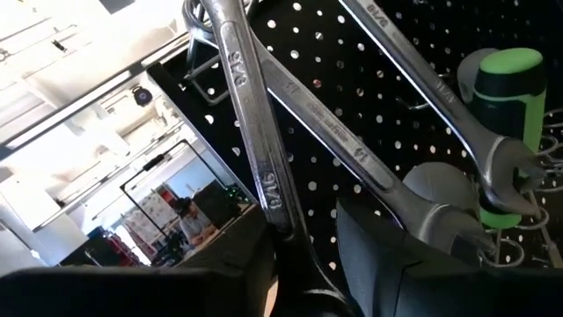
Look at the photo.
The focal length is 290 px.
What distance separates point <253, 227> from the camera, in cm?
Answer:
7.8 centimetres.
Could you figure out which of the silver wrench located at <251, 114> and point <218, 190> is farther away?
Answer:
Point <218, 190>.
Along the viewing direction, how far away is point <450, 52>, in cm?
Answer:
24.5 centimetres.
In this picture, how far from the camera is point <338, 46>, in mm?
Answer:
210 millimetres.
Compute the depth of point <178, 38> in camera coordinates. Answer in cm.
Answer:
285.3 centimetres.
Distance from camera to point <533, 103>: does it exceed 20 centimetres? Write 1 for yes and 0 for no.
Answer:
0
